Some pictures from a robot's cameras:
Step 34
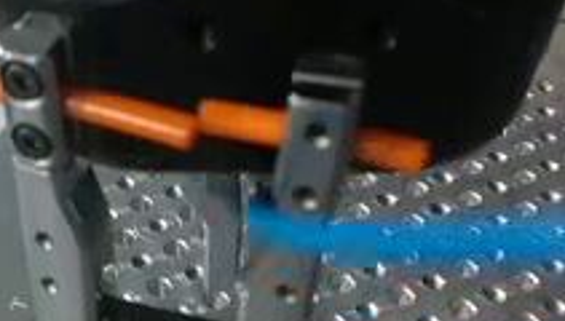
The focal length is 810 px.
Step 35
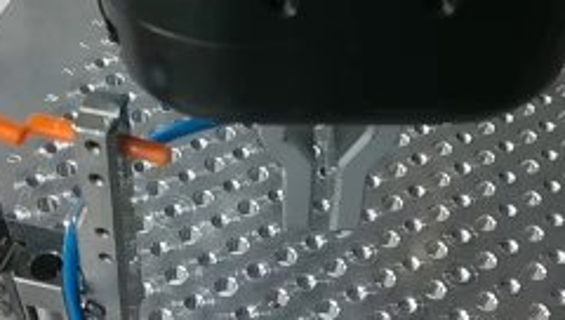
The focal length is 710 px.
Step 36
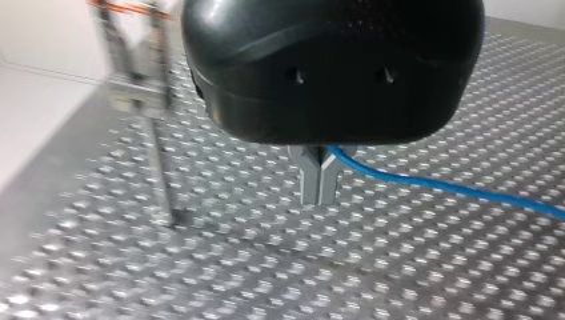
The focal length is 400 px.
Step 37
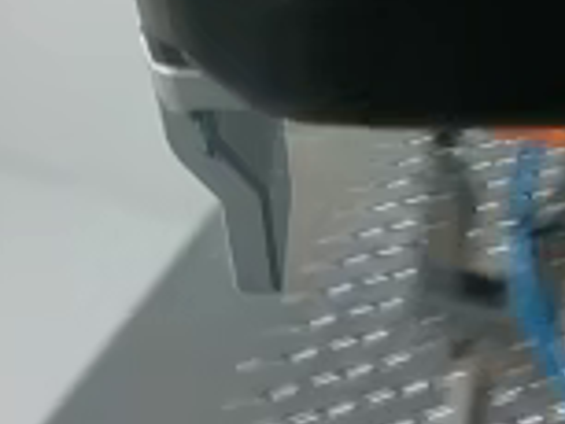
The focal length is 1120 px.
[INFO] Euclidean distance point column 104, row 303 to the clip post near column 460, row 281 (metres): 1.295
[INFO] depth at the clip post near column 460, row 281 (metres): 0.230
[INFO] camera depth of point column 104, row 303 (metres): 1.494
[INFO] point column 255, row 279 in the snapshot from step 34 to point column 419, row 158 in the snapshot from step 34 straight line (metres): 0.021
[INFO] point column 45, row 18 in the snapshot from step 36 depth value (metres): 1.415
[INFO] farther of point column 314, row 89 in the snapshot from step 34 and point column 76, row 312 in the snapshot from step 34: point column 76, row 312 in the snapshot from step 34
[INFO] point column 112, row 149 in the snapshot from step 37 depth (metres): 1.630
